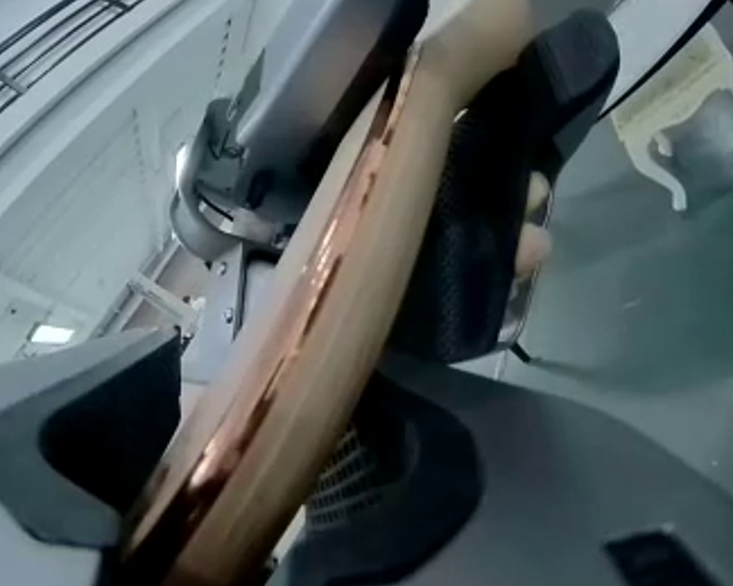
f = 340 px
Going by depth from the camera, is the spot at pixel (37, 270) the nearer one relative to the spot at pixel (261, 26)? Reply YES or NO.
YES
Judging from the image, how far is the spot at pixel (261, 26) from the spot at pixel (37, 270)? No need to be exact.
Around 3.5 metres
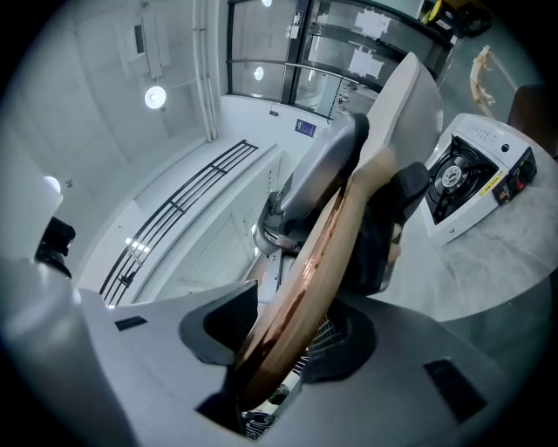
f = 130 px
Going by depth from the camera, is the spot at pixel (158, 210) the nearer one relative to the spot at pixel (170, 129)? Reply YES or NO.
YES
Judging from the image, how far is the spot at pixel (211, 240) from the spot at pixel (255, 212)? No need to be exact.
Around 1.7 metres
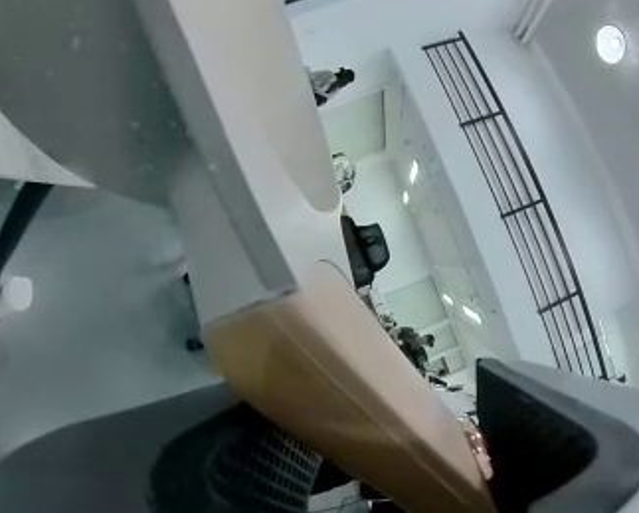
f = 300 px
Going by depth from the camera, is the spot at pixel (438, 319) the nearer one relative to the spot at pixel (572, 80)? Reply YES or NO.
NO
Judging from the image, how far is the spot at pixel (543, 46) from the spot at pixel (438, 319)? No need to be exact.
Around 6.5 metres
